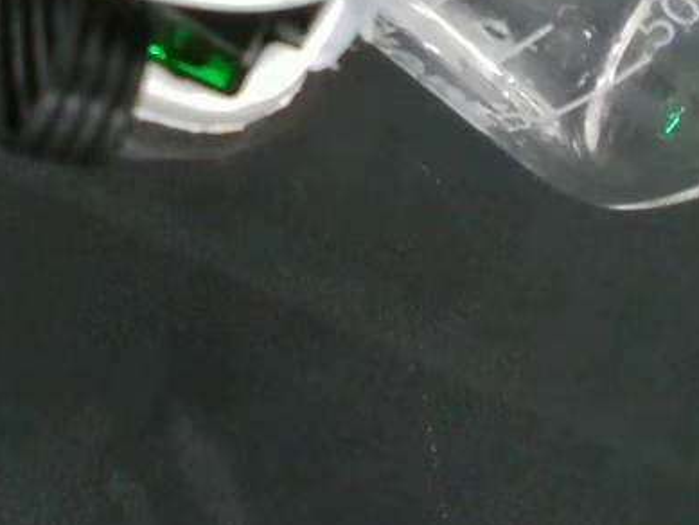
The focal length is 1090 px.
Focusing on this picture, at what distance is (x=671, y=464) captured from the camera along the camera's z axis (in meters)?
0.299

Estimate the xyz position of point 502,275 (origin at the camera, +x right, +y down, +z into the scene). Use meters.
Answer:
(0.039, 0.003, 0.285)

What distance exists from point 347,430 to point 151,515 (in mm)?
50

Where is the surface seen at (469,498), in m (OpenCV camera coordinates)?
(0.030, 0.058, 0.276)

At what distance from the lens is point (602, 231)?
0.297 metres

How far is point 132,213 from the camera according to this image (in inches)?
9.84

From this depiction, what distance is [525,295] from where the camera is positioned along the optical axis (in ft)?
0.942

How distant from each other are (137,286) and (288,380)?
42 millimetres

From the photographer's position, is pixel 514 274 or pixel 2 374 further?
pixel 514 274

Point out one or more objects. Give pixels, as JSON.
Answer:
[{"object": "held beaker", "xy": [629, 8]}]

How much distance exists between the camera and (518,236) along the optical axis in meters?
0.288

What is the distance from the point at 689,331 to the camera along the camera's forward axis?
305mm

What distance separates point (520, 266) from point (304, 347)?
6.3 cm

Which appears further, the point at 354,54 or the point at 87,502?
the point at 354,54

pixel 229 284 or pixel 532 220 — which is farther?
pixel 532 220

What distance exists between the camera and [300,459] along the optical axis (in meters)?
0.260

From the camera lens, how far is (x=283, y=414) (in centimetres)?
25.9

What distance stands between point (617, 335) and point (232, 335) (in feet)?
0.348
